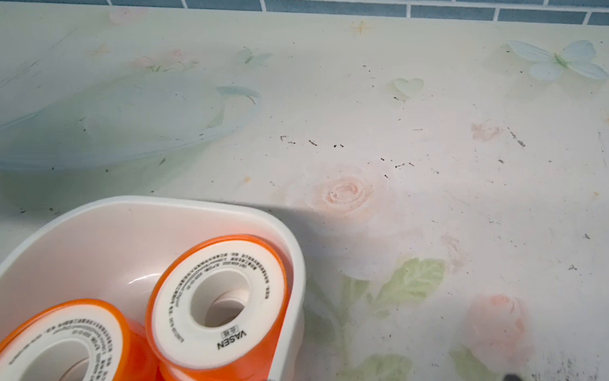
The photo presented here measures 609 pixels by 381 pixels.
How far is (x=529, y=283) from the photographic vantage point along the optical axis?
0.232m

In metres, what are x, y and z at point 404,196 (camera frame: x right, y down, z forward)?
(0.087, 0.005, 0.298)

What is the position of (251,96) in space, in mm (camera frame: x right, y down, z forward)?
(-54, -96, 417)

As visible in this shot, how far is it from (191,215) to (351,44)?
1.024ft

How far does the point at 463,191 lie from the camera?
291 mm

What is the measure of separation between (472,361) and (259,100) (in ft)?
1.032

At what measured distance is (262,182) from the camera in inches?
13.13

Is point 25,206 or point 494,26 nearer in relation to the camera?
point 25,206

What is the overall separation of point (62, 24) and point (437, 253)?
597mm

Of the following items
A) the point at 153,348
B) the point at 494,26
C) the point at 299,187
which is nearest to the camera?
the point at 153,348

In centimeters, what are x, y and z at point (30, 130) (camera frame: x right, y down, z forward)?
(-26.8, -5.7, 43.0)

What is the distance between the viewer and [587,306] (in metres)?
0.215

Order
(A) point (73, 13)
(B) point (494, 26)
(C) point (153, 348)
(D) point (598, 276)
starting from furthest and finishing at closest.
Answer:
(A) point (73, 13)
(B) point (494, 26)
(D) point (598, 276)
(C) point (153, 348)

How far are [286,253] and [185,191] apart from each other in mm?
157

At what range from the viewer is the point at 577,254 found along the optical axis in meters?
0.238

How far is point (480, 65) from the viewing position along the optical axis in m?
0.399

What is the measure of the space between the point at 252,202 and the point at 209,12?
35.9 cm

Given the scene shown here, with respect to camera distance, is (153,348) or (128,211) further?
(128,211)

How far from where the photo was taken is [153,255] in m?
0.279

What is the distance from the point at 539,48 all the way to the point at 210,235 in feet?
1.410

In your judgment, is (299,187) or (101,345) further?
(299,187)

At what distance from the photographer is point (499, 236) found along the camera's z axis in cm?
25.8

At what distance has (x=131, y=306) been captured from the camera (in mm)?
279
